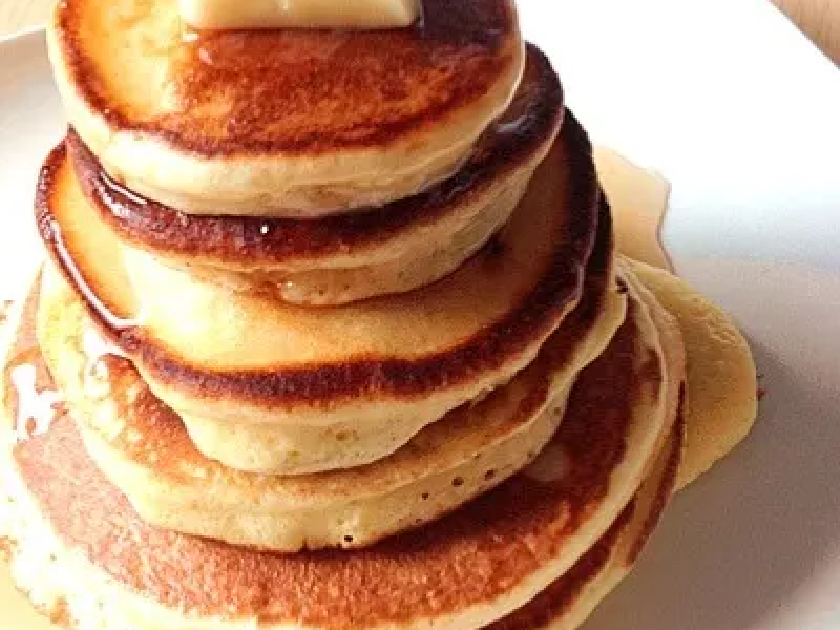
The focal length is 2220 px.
Prompt: At what distance from the camera does the pancake at [316, 586] appear, in millimeters?
Response: 422

Prompt: Given point [177, 43] and point [570, 7], return the one closer to the camera.
Response: point [177, 43]

Prompt: What depth does the camera see the top pancake at [282, 89] at, in millimeters?
Response: 384

